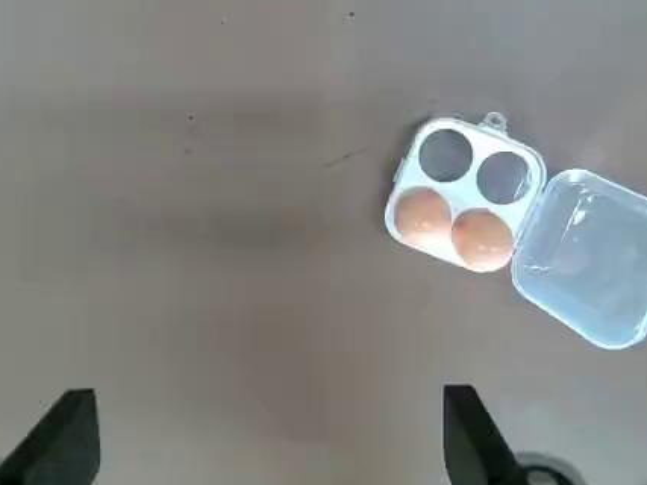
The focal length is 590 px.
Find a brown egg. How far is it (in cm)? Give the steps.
Position in the image: (482, 235)
Opposite edges: (469, 211), (497, 268)
Span in pixels = sqrt((497 - 469)^2 + (268 - 211)^2) = 64 px
True span: about 4.5 cm
Distance from the camera = focal length * true span / span in pixels = 590 * 4.5 / 64 = 41.5 cm
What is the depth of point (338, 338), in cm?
51.2
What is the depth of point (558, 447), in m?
0.507
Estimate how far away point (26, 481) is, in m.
0.106
